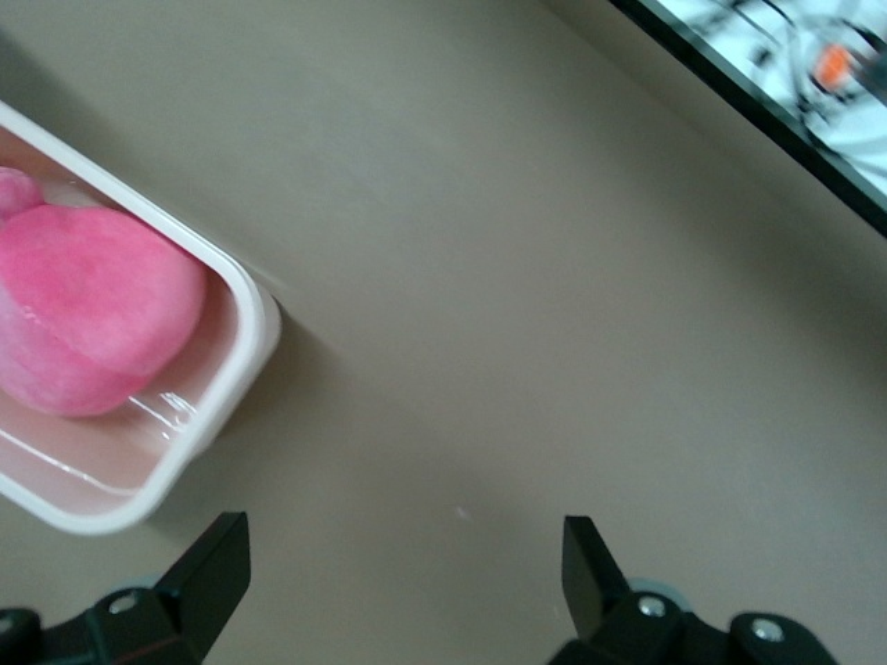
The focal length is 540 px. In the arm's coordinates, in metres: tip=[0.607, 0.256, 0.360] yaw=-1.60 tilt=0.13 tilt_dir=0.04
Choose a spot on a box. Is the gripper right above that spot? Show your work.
Box: pixel (243, 353)
Where the gripper would land: (436, 400)
Gap right in the picture ≈ -0.133 m
Gap up in the picture ≈ 0.050 m
Picture right, in the arm's axes = (cos(yaw), sin(yaw)) = (cos(-1.60), sin(-1.60)) = (-0.029, -1.000)
Picture up, in the arm's axes = (-sin(yaw), cos(yaw)) = (1.000, -0.029)
Move = gap right × picture right + gap up × picture up = -0.133 × (-0.029, -1.000) + 0.050 × (1.000, -0.029) = (0.054, 0.132) m
Target = tip + move = (0.607, 0.256) + (0.054, 0.132) = (0.661, 0.388) m
Distance to move = √(0.054² + 0.132²) = 0.143 m
Lined up (within 0.02 m)? 0.143 ≥ 0.02, so no
